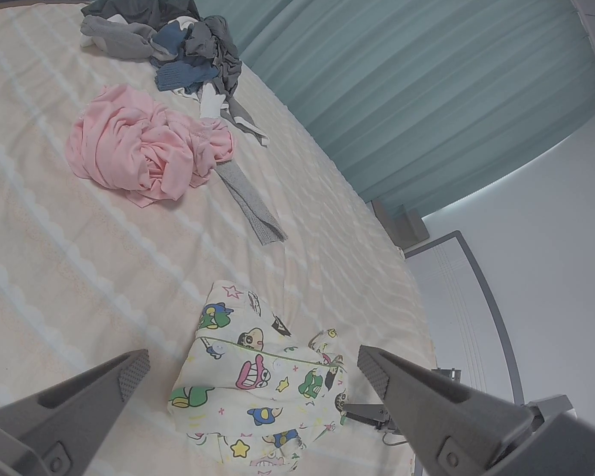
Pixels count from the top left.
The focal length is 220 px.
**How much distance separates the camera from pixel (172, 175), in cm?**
approx. 25.3 centimetres

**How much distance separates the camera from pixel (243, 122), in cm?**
approx. 57.0 centimetres

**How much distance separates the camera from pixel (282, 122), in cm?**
approx. 90.6 centimetres

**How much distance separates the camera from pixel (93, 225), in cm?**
approx. 19.2 centimetres

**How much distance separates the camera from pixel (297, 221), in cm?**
approx. 58.2 centimetres

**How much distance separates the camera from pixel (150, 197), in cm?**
approx. 26.2 centimetres

